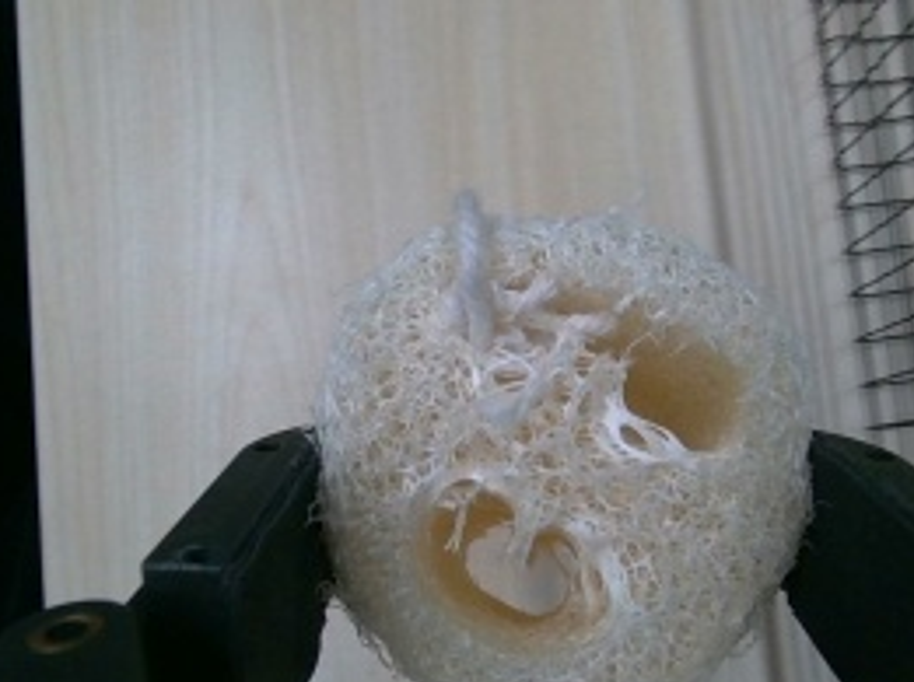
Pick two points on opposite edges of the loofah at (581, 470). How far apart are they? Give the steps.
Actual span ≈ 5.7 cm
Edges: (321, 439), (808, 497)
Apparent span = √((808 − 321)² + (497 − 439)²) = 490 px
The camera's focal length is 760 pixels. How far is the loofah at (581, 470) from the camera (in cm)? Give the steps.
Depth = focal length × actual span ÷ apparent span = 760 × 5.7 ÷ 490 = 8.8 cm
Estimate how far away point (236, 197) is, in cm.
23.3
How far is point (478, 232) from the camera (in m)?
0.085
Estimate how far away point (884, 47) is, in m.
0.230
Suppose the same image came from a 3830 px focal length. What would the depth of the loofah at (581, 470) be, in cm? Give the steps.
Depth = focal length × actual span ÷ apparent span = 3830 × 5.7 ÷ 490 = 44.6 cm
